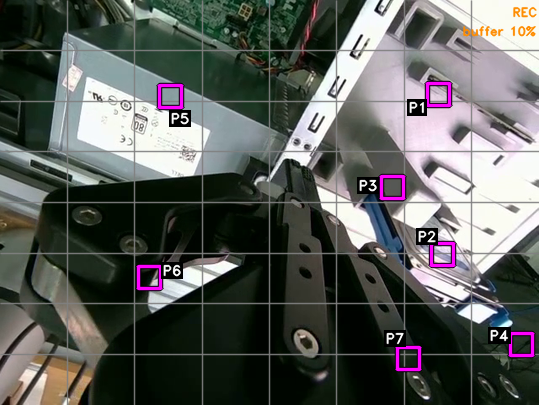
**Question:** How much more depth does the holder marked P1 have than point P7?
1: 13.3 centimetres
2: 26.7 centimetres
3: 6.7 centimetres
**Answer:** 2

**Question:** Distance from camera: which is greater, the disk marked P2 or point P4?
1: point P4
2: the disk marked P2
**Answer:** 1

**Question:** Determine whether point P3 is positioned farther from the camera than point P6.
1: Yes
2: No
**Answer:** 1

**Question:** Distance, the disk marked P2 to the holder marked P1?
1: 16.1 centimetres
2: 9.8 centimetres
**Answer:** 1

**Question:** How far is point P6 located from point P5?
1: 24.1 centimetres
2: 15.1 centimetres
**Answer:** 2

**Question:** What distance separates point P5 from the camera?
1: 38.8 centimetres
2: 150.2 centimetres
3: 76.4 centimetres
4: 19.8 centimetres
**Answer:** 4

